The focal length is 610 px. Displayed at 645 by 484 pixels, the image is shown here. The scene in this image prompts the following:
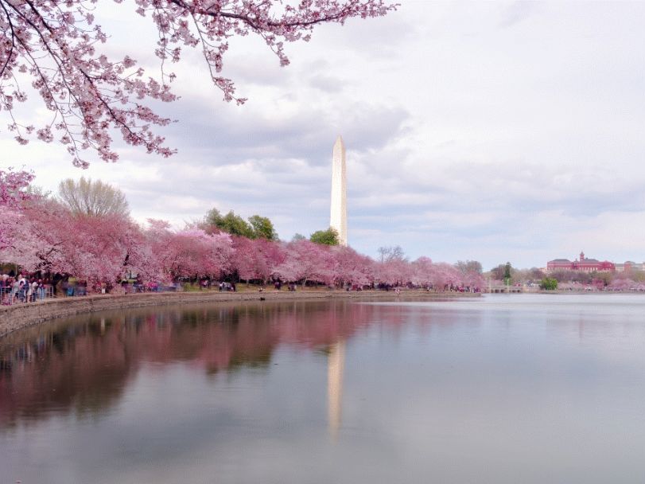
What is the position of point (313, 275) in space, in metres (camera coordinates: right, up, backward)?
(-1.00, -3.75, -69.51)

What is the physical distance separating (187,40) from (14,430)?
6.73 meters

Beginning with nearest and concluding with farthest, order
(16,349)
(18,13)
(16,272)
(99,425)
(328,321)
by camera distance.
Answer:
(18,13)
(99,425)
(16,349)
(328,321)
(16,272)

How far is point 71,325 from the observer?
24461mm

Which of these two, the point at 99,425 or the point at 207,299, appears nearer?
the point at 99,425

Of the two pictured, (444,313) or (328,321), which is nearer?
(328,321)

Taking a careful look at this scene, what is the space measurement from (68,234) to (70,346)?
19483mm

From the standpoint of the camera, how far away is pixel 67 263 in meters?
35.4

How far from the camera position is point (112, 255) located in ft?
132

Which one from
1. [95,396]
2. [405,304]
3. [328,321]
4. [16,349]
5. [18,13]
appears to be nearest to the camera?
[18,13]

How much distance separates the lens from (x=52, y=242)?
3467 centimetres

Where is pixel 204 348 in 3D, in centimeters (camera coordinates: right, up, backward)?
(-356, -321, -1854)

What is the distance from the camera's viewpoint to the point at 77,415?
10.00m

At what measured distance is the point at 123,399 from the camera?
1135 centimetres

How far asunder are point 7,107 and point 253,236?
228ft

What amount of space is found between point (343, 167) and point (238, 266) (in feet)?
58.1

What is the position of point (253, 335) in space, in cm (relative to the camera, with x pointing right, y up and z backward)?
(-254, -343, -2253)

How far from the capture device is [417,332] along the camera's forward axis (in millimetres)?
25176

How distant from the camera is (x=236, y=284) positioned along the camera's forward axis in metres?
64.8

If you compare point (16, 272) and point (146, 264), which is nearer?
point (16, 272)

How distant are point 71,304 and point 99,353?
14635 millimetres

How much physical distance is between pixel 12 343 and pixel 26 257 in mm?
14764

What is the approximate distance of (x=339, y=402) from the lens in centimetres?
1147
